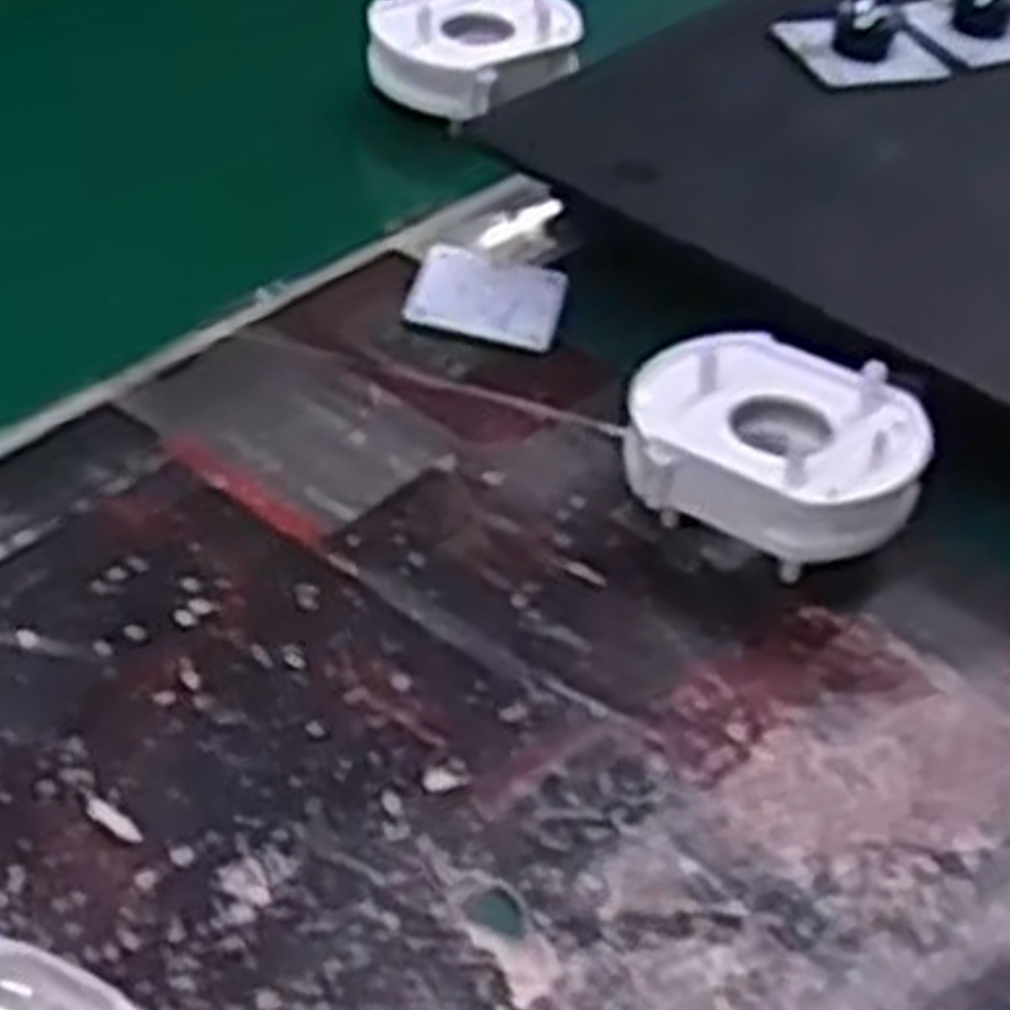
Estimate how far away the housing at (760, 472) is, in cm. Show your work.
Edges: (622, 453), (934, 453)
True size ~ 8.0 cm
Size in the image = 934 - 622 = 312 px
Focal length ~ 1820 px
Distance from the camera = focal length * true size / size in the image = 1820 * 8.0 / 312 = 46.7 cm
